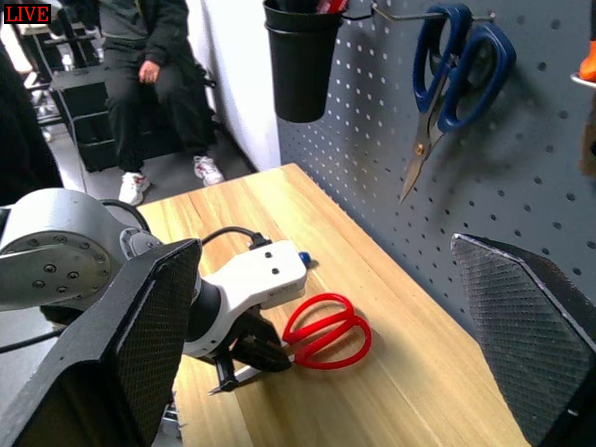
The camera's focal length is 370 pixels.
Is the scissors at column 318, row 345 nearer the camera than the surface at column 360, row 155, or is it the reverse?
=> scissors at column 318, row 345
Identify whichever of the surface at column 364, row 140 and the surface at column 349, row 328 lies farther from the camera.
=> surface at column 364, row 140
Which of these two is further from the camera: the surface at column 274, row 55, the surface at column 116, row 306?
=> surface at column 274, row 55
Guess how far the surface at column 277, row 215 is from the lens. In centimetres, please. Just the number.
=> 57.6
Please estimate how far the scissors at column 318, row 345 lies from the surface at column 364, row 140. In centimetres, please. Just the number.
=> 26.4
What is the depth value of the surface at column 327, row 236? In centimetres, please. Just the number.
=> 52.1
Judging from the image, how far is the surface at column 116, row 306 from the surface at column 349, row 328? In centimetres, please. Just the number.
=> 34.4
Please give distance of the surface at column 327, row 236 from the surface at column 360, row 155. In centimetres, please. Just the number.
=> 12.0
